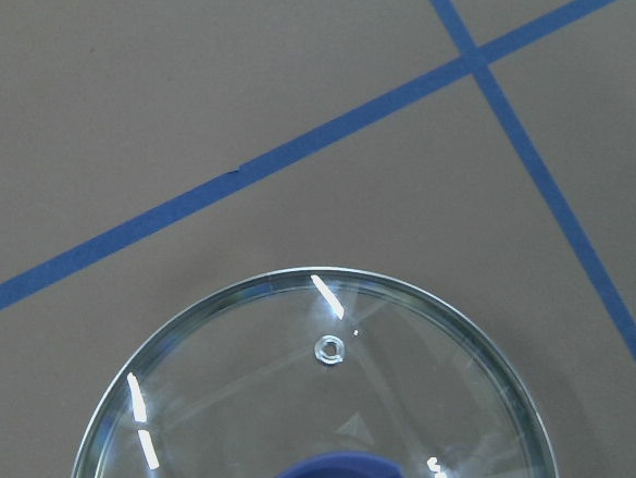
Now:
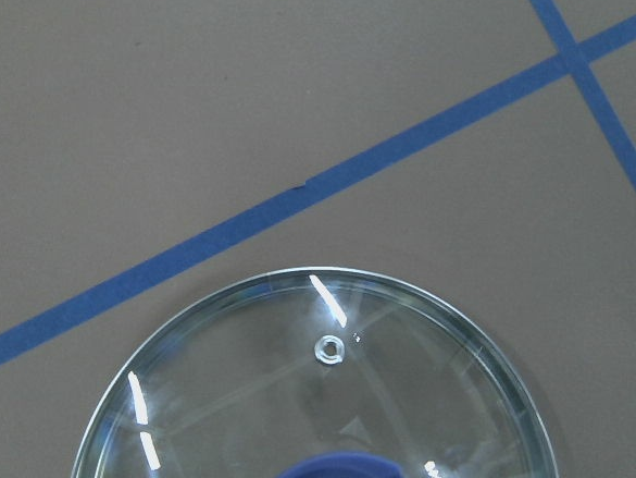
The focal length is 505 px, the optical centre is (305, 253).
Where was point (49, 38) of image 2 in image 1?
[16, 45]
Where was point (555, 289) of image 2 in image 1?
[456, 258]
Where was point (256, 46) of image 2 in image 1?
[196, 51]
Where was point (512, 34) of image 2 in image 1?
[421, 39]
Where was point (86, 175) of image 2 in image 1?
[48, 162]
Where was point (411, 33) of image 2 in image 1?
[332, 39]
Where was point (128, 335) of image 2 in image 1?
[85, 298]
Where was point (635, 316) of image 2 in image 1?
[528, 281]
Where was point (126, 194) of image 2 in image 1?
[83, 178]
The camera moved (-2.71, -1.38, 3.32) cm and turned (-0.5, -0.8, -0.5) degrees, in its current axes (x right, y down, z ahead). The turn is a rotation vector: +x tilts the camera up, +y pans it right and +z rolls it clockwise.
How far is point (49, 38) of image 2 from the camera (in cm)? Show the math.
In image 1: (16, 45)
Lens distortion: small
With the camera's turn undone = (16, 45) rotated by (0.5, 0.8, 0.5) degrees = (26, 39)
Parallax in x = 26 − 49 = -23 px
Pixels from centre = 26 − 305 = -279 px
Depth = (focal length × move right − pixels from centre × move ahead) / parallax = (505 × (-2.71) − (-279) × 3.32) / (-23) = (-1368.55 − (-926.28)) / (-23) = -442.27 / (-23) = 19.2 cm
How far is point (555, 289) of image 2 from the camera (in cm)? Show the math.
In image 1: (456, 258)
Lens distortion: small
With the camera's turn undone = (456, 258) rotated by (0.5, 0.8, 0.5) degrees = (464, 255)
Parallax in x = 464 − 555 = -91 px
Pixels from centre = 464 − 305 = 159 px
Depth = (focal length × move right − pixels from centre × move ahead) / parallax = (505 × (-2.71) − 159 × 3.32) / (-91) = (-1368.55 − 527.88) / (-91) = -1896.43 / (-91) = 20.8 cm
